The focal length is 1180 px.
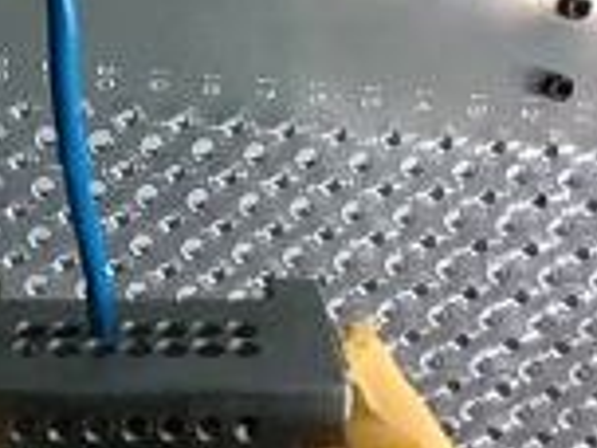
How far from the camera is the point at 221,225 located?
46.1 centimetres

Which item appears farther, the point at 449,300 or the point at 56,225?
the point at 449,300

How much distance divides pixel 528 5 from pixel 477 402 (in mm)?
162

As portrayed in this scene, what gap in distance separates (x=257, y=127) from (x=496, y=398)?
0.500 feet

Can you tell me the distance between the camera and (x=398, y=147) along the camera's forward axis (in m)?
0.459

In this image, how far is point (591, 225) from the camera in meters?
0.481

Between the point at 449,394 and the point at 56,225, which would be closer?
the point at 56,225

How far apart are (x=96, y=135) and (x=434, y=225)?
0.136 m

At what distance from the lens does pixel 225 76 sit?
0.440 m

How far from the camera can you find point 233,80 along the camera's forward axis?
1.447 ft

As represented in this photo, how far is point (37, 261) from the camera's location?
452 mm

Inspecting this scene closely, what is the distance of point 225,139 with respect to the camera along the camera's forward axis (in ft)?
1.468

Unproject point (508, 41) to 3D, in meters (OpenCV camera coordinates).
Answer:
(0.076, -0.067, 0.452)

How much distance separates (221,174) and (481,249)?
0.351 feet

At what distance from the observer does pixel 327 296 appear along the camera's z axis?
1.563ft

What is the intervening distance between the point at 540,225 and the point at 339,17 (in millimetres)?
115

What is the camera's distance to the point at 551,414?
0.507m

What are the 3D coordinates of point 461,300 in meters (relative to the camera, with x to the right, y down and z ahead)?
(0.063, 0.030, 0.484)

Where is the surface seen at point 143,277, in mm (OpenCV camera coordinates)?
(-61, 21, 462)

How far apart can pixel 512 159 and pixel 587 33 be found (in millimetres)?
53
